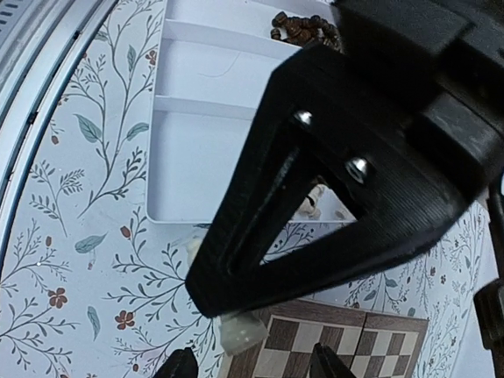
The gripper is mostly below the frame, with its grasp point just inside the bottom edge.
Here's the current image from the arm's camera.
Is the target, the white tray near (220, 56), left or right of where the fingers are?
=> From what I can see, left.
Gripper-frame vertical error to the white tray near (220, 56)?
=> Move 109 mm up.
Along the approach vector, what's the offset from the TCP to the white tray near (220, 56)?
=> It's 255 mm.
